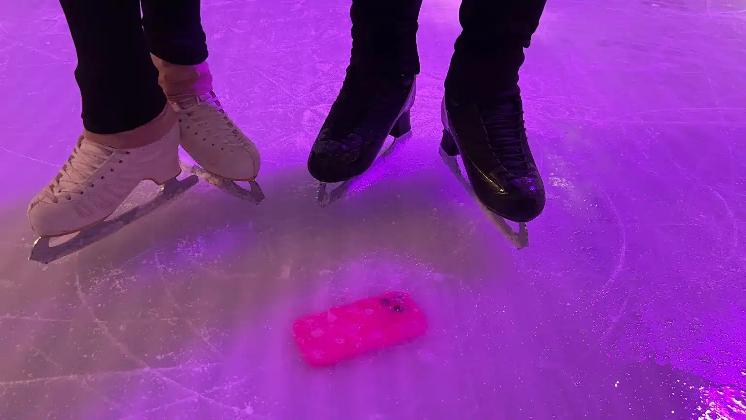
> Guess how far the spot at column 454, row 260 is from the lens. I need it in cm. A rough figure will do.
79 centimeters.
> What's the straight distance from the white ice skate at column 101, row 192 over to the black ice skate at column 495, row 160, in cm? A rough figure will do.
Around 49 centimeters.
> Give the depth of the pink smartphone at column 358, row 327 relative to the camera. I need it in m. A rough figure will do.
It's about 0.69 meters away.
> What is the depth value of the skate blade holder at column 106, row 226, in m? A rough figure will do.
It's 0.76 meters away.
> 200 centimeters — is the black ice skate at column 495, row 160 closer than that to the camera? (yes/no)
yes
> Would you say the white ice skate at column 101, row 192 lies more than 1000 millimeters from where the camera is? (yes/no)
no
